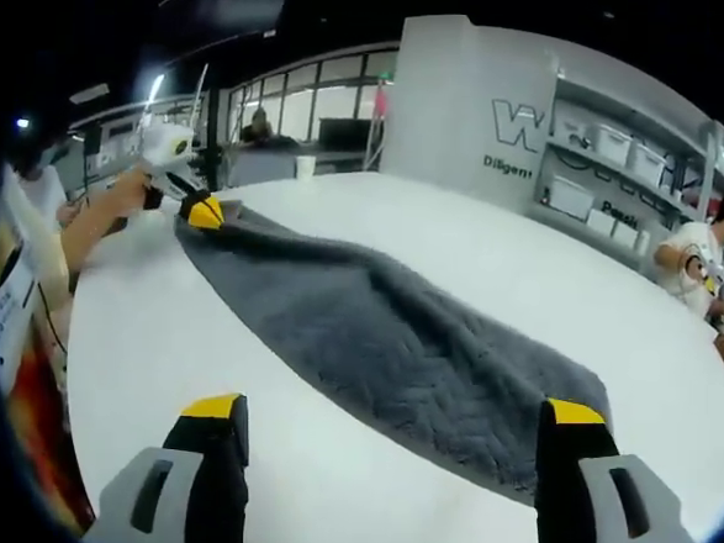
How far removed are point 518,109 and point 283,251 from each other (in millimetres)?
2694

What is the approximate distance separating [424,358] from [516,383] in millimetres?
83

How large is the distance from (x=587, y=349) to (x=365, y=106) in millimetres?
4050

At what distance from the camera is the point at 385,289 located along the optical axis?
0.28 metres

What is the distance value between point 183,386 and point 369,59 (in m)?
4.33

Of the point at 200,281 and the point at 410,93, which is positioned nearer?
the point at 200,281

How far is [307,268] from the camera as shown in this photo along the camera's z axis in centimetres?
31.9

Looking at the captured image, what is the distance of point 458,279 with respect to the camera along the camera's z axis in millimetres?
343

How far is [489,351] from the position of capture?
7.99 inches

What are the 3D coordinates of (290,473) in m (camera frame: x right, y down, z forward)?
(-0.045, 0.116, 0.115)

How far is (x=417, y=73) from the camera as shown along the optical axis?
2.21 m

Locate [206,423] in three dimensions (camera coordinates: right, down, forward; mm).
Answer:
(-58, 54, 71)

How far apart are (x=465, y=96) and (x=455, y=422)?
2.90 meters

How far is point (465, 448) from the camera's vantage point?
13.2cm

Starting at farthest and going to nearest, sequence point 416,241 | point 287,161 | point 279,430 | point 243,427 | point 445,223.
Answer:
point 287,161
point 445,223
point 416,241
point 279,430
point 243,427

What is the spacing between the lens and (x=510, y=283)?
1.148ft

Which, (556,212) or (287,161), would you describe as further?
(287,161)

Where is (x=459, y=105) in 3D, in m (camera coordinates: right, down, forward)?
(0.957, -1.735, 2.172)

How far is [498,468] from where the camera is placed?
0.12 m

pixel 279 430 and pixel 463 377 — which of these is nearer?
pixel 279 430

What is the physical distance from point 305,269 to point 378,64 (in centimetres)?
402.5

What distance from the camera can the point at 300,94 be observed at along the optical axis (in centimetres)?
396.6

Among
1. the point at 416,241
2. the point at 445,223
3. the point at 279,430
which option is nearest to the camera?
the point at 279,430
